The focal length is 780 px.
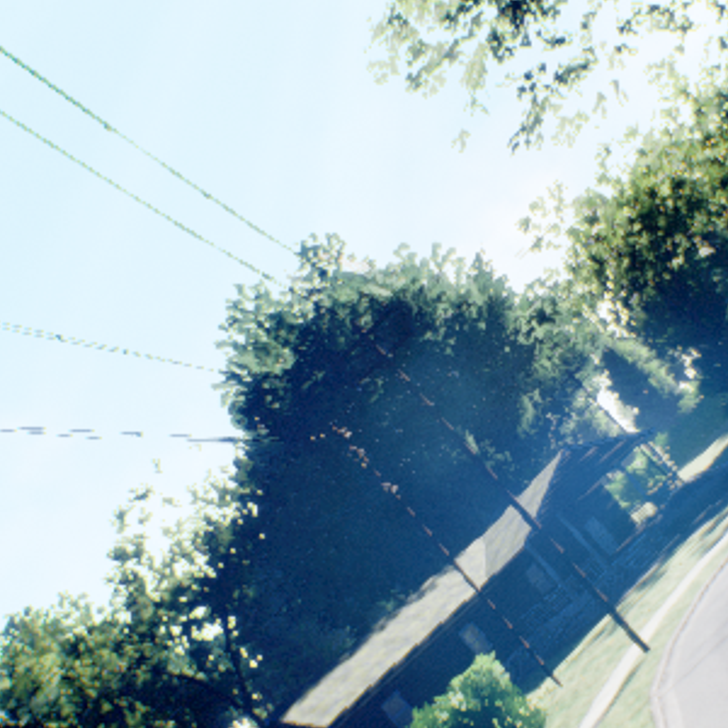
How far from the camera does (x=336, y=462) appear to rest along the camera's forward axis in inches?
2131

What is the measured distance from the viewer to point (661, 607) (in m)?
21.9

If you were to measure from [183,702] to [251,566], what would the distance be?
9.83 metres

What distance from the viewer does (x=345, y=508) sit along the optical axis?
5301 centimetres

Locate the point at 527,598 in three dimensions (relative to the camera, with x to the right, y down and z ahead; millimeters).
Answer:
(8409, 11972, 37798)

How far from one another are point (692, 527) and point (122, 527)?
101ft

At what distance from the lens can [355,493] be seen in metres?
52.8

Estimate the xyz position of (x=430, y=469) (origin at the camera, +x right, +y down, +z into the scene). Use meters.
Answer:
(4.79, 7.28, 51.89)

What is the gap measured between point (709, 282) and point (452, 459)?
1044 inches

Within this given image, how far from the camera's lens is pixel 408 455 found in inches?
2089

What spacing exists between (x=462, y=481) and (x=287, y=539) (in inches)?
506

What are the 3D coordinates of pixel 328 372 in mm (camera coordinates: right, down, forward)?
(-1984, 839, 55916)

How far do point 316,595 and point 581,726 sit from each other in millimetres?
33213

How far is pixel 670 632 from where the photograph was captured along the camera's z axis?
59.9ft

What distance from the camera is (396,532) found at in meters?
51.4

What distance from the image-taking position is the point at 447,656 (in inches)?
1384

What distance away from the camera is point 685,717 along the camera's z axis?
41.2 ft
